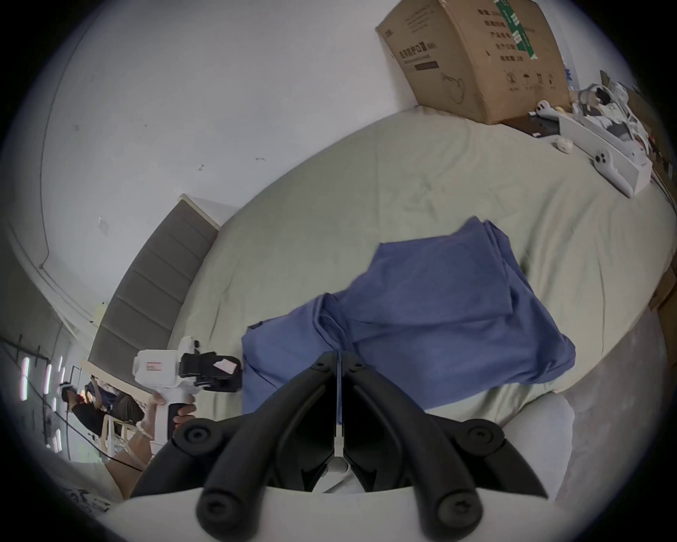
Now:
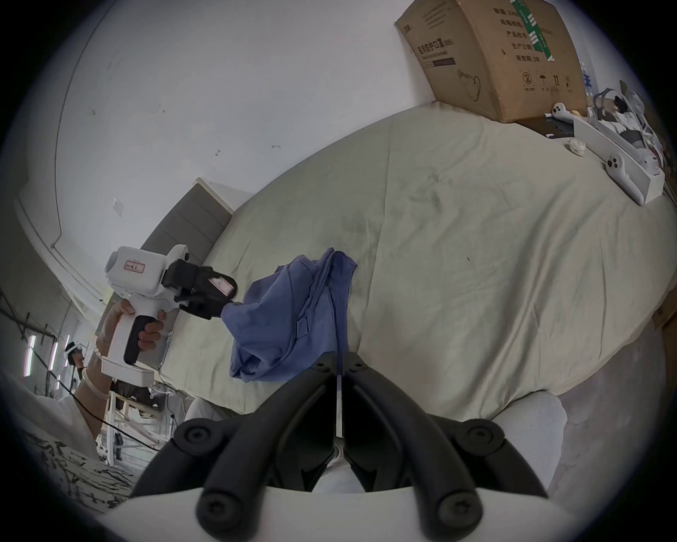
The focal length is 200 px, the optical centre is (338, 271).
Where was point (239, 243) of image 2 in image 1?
[229, 260]
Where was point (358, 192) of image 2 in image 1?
[350, 203]
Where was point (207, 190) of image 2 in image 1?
[192, 206]
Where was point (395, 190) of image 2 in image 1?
[387, 199]
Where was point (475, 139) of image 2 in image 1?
[463, 143]
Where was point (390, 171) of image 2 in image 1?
[380, 180]
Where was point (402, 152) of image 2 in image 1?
[390, 160]
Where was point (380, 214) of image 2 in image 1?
[375, 225]
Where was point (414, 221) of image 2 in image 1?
[410, 231]
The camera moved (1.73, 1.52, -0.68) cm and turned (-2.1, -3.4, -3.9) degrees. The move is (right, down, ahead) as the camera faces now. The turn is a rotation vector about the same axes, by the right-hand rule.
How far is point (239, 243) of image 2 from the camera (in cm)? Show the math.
Match in image 1: (229, 260)
Lens distortion: too large to triangulate
Depth by eye ≈ 72.4 cm
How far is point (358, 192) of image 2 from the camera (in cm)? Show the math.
Match in image 1: (350, 203)
Lens distortion: small
Without the rotation = (350, 203) rotated by (2.1, 3.4, 3.9) degrees = (367, 196)
Disparity in x = 367 - 358 = 9 px, too small to triangulate
Depth by eye ≈ 45.9 cm
